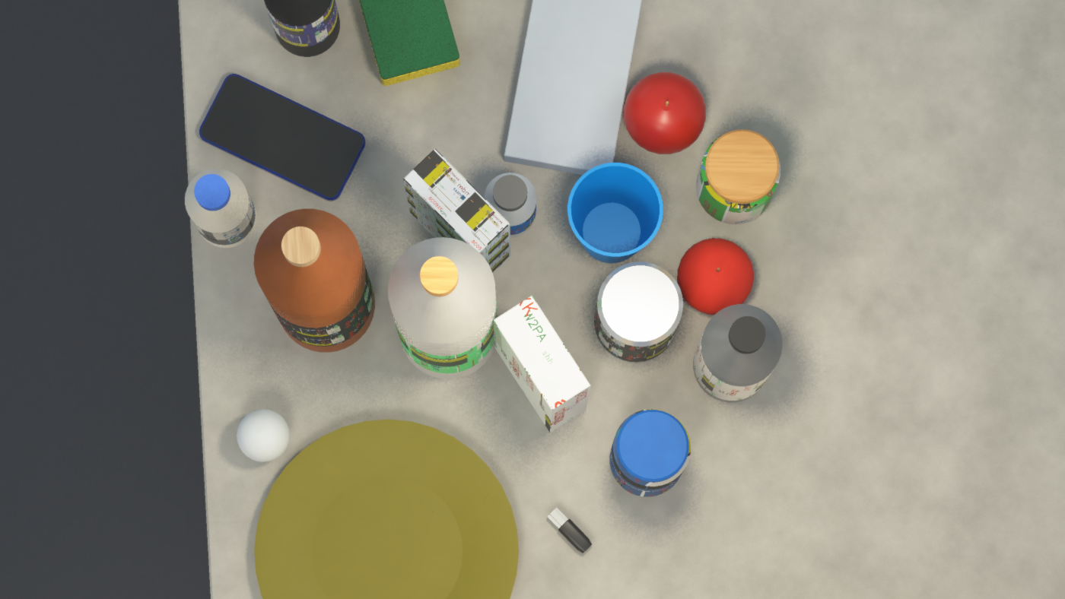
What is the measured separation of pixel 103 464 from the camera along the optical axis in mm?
3474

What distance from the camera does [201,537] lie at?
346.1 centimetres

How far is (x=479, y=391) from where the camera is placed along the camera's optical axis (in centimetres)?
264.2

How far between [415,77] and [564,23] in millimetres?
143

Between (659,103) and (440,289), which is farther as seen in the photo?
(659,103)

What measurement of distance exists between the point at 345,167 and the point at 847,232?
0.455 meters

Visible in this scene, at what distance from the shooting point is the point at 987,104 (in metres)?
2.683

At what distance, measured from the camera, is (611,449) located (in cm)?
259.8

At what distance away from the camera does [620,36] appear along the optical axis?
2664 millimetres

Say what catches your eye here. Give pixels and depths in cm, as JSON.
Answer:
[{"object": "jar", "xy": [650, 452], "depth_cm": 250.3}, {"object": "can", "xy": [637, 312], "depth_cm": 254.2}]

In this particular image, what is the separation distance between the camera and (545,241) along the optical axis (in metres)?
2.663

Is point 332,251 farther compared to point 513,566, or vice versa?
point 513,566

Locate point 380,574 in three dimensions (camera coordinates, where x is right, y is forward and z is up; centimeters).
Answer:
(-13.4, 261.3, -24.3)

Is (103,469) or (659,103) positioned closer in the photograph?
(659,103)

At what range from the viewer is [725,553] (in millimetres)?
2621

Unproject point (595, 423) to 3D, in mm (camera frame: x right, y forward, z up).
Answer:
(56, 2638, -110)

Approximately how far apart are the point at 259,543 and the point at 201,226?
0.930ft

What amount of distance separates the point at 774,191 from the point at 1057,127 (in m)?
0.285
